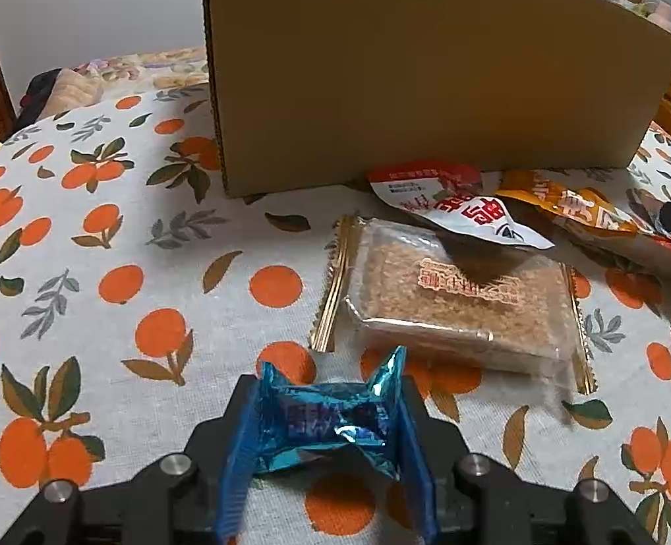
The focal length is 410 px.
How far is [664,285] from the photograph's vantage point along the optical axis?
176 millimetres

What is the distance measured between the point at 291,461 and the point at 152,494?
0.164 feet

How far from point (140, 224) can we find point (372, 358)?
0.404 ft

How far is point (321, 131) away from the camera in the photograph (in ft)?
0.573

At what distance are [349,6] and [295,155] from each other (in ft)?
0.241

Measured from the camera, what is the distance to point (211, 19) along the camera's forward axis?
12.1cm

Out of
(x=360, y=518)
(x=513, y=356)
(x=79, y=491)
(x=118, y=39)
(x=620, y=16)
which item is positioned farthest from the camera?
(x=118, y=39)

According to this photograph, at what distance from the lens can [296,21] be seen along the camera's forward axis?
13.0 centimetres

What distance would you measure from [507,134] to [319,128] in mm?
108

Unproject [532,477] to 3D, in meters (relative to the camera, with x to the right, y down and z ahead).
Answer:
(0.066, 0.067, 0.110)

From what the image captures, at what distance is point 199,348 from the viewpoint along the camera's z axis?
136mm

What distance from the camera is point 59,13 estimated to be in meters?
1.263

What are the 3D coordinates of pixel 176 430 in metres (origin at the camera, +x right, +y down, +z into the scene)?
(-0.051, 0.050, 0.115)

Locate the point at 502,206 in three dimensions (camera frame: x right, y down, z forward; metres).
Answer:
(0.074, -0.029, 0.167)

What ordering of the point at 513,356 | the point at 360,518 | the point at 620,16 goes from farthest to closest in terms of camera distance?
the point at 620,16, the point at 513,356, the point at 360,518

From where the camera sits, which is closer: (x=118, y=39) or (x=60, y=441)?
(x=60, y=441)

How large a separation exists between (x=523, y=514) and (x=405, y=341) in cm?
7.3

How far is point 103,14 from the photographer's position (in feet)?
4.514

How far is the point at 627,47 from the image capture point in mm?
164

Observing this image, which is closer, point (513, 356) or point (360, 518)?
point (360, 518)

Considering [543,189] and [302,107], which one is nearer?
[302,107]

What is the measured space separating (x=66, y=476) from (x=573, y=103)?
11.70 inches

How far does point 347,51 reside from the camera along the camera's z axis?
146 millimetres
